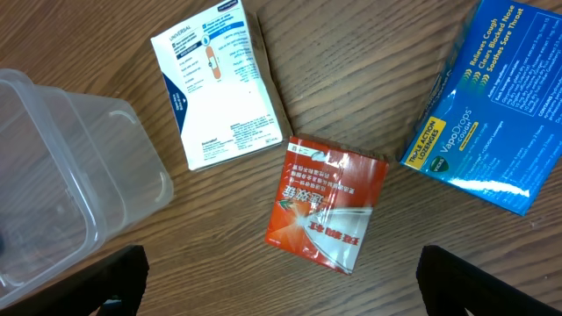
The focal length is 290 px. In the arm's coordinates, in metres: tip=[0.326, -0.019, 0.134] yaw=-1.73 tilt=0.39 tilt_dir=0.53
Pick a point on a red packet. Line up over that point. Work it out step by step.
Red packet: at (332, 178)
Spot straight below the gripper: (319, 185)
Gap right in the picture ~ 0.009 m
Gap up in the picture ~ 0.006 m
Picture right, in the arm's axes = (cos(yaw), sin(yaw)) = (cos(-1.73), sin(-1.73)) = (-0.159, -0.987)
Picture up, in the arm's axes = (-sin(yaw), cos(yaw)) = (0.987, -0.159)
Move = gap right * picture right + gap up * picture up = 0.009 * (-0.159, -0.987) + 0.006 * (0.987, -0.159) = (0.004, -0.010) m
Target = tip + move = (0.326, -0.019) + (0.004, -0.010) = (0.330, -0.029) m
Distance to move = sqrt(0.004**2 + (-0.010)**2) = 0.011 m
Lined up to begin with (within 0.02 m)? 0.011 < 0.02, so yes
